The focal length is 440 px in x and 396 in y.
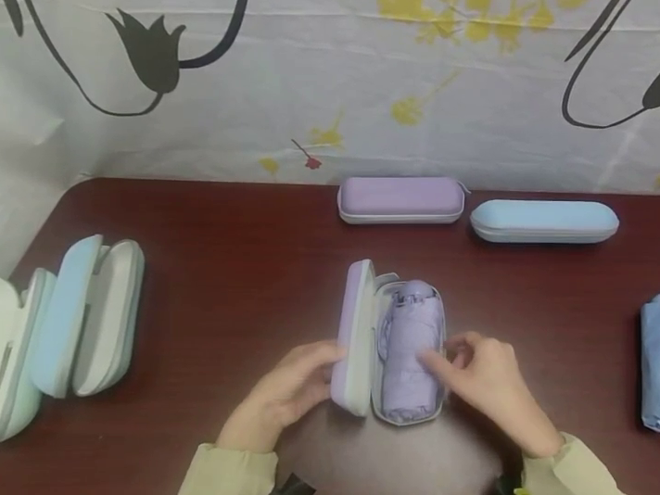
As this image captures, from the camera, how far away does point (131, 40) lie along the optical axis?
49.3 centimetres

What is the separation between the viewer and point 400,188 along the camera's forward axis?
59.5cm

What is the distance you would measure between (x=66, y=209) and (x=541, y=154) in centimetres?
67.7

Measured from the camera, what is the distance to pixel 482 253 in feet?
1.939

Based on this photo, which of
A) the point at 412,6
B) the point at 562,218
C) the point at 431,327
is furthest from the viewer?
the point at 562,218

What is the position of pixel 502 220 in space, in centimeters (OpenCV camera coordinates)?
(22.9, -4.0, 56.1)

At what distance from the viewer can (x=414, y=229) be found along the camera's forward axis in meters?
0.632

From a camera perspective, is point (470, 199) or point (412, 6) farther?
point (470, 199)

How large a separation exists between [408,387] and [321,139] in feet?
1.202

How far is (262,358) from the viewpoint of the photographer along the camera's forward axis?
55.8 cm

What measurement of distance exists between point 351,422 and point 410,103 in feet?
1.362

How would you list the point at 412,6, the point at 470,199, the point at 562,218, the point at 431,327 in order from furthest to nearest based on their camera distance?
the point at 470,199, the point at 562,218, the point at 431,327, the point at 412,6

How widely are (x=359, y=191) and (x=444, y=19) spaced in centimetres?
25.7

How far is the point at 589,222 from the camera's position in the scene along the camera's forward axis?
21.58 inches

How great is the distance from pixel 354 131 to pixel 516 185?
0.271 metres

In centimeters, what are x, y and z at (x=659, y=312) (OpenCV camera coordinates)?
(39.2, 8.8, 47.5)

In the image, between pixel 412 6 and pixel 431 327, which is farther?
pixel 431 327

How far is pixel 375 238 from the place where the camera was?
0.630 metres

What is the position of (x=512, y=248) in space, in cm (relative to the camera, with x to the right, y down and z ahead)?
(25.2, 0.2, 58.5)

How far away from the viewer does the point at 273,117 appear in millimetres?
577

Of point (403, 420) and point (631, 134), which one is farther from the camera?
point (631, 134)

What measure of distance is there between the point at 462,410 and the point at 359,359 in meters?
0.131

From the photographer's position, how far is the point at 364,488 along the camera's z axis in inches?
17.74
